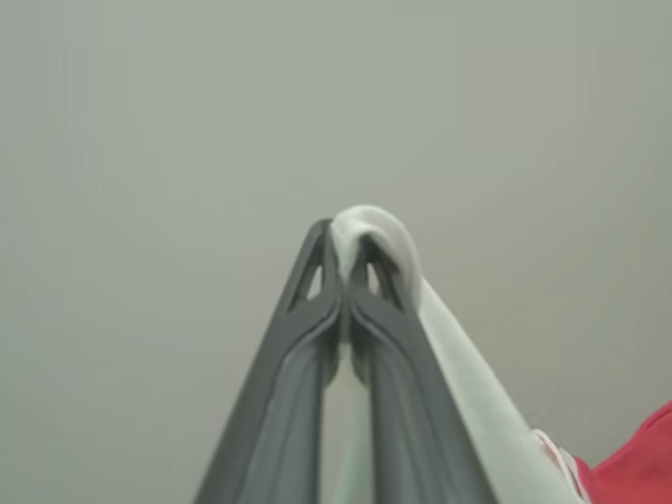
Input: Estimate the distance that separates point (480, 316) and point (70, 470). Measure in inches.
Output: About 17.4 inches.
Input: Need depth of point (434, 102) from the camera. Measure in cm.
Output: 51.1 centimetres.
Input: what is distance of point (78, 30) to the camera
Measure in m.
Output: Depth: 0.424 metres.
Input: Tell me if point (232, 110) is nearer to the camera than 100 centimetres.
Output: yes
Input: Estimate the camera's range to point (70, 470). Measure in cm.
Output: Close to 48.6 centimetres.
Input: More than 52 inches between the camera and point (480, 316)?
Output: no
